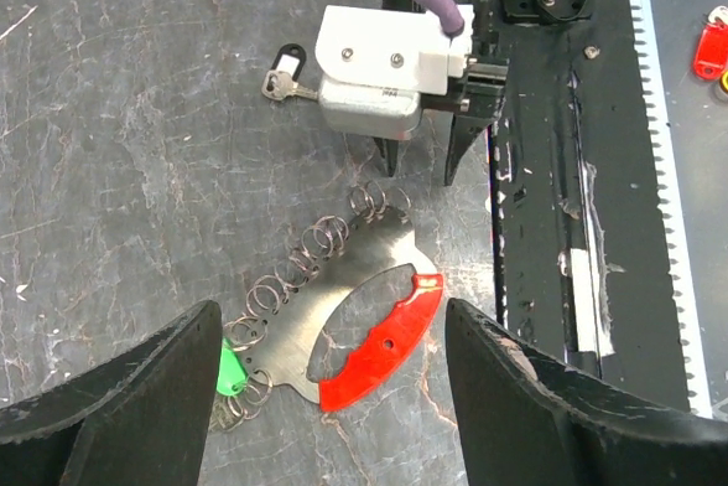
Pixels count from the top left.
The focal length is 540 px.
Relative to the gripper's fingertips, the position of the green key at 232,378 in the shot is lower.
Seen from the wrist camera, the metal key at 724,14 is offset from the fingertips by 30.3 cm right.
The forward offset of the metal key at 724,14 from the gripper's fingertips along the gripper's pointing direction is 31.5 cm.
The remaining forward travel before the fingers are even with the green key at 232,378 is 7.3 cm.
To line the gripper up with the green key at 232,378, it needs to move 6.6 cm left.
